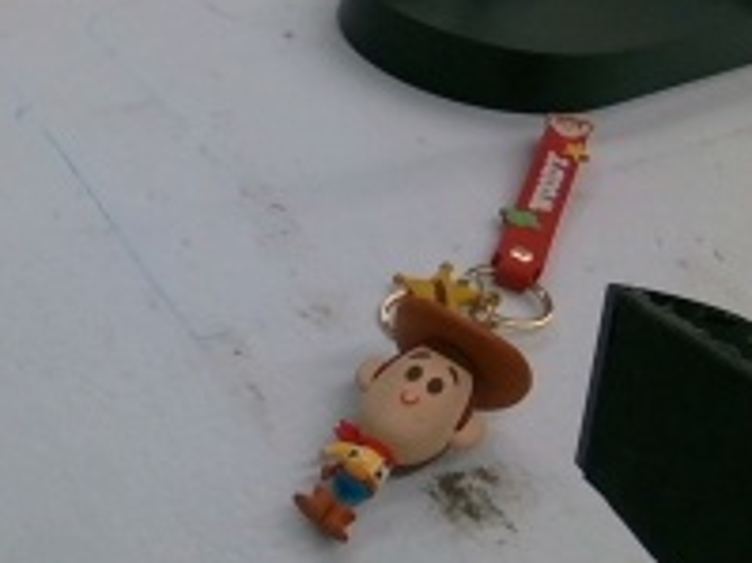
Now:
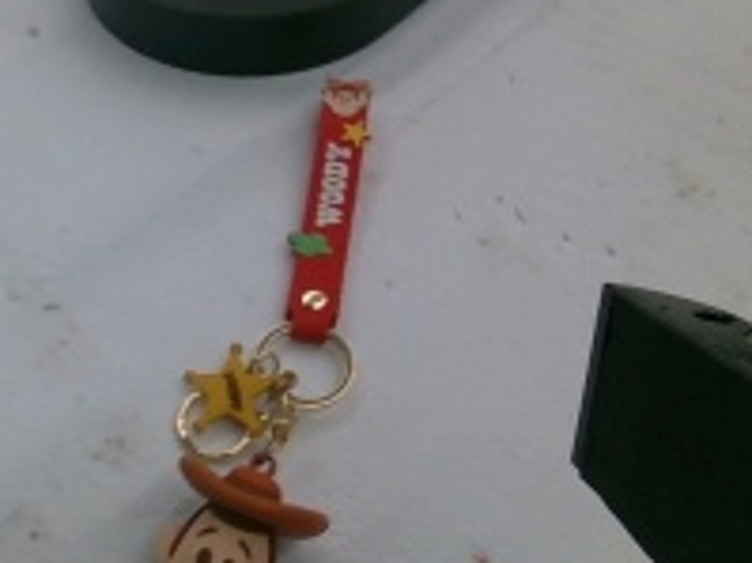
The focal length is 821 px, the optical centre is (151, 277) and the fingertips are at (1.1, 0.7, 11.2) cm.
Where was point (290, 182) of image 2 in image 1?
[504, 179]
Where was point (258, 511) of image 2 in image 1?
[474, 343]
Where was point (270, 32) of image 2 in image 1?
[504, 66]
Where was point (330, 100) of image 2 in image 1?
[555, 124]
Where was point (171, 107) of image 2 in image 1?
[402, 109]
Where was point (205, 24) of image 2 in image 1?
[451, 45]
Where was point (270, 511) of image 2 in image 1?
[485, 346]
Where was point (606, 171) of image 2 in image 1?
out of view
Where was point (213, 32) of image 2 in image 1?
[456, 52]
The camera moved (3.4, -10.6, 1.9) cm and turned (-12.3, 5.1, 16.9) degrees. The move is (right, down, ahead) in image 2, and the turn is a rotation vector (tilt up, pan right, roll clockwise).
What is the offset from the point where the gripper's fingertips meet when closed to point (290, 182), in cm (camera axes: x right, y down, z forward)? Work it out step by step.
Same point in image 1: (504, 179)
Lens distortion: small
With the camera's turn undone = (504, 179) rotated by (12.3, -5.1, -16.9) degrees = (369, -92)
Parallax in y = -92 - 182 = -274 px
Pixels from centre = -92 - 277 = -369 px
Depth = (focal length · move down - pixels from centre · move ahead) / parallax = (821 · (-10.6) - (-369) · 1.9) / (-274) = (-8702.6 - (-701.1)) / (-274) = -8001.5 / (-274) = 29.2 cm
Right of the camera = (x - centre x) · depth / focal length = (290 - 151) · 29.2 / 821 = 4.9 cm
Down from the camera = (y - centre y) · depth / focal length = (182 - 277) · 29.2 / 821 = -3.4 cm
Offset = (right, down, depth) - fingertips = (4.9, -3.4, 29.2) - (1.1, 0.7, 11.2) = (3.8, -4.1, 18.0) cm
Between the fingers? no
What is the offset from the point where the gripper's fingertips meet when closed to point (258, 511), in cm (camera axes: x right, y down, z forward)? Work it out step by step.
Same point in image 1: (474, 343)
Lens distortion: small
With the camera's turn undone = (474, 343) rotated by (12.3, -5.1, -16.9) degrees = (377, 84)
Parallax in y = 84 - 511 = -427 px
Pixels from centre = 84 - 277 = -193 px
Depth = (focal length · move down - pixels from centre · move ahead) / parallax = (821 · (-10.6) - (-193) · 1.9) / (-427) = (-8702.6 - (-366.7)) / (-427) = -8335.9 / (-427) = 19.5 cm
Right of the camera = (x - centre x) · depth / focal length = (258 - 151) · 19.5 / 821 = 2.5 cm
Down from the camera = (y - centre y) · depth / focal length = (511 - 277) · 19.5 / 821 = 5.6 cm
Offset = (right, down, depth) - fingertips = (2.5, 5.6, 19.5) - (1.1, 0.7, 11.2) = (1.4, 4.9, 8.3) cm
Between the fingers? no
